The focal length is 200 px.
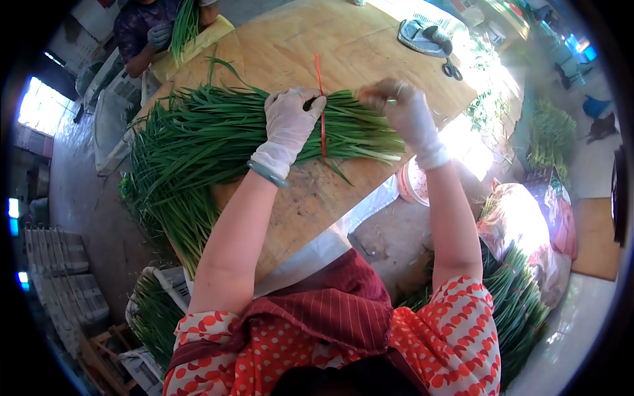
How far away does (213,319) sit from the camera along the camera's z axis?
0.533 feet

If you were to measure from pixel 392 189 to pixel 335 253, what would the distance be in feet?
1.553

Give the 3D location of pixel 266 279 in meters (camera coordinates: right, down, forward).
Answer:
(-0.102, 0.157, 0.357)

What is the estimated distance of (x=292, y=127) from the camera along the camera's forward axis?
9.97 inches

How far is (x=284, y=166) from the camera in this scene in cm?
26.3

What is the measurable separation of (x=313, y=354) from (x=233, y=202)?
0.208 meters

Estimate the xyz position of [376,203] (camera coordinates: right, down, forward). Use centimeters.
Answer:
(22.9, 2.7, 80.0)

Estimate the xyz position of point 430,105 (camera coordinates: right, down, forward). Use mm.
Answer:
(252, -209, 375)

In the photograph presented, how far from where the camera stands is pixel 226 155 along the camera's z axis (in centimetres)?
32.4

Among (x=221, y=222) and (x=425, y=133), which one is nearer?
(x=425, y=133)

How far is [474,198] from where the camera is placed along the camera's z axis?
32.74 inches

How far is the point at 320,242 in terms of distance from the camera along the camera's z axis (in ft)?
1.217

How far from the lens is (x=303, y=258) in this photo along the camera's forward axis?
36.4cm

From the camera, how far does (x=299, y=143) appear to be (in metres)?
0.266

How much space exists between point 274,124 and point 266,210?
12.0 cm

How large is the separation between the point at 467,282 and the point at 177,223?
0.477 meters

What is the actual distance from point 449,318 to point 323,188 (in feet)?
0.936

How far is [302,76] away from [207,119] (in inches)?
8.65

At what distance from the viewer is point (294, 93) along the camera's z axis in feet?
0.837
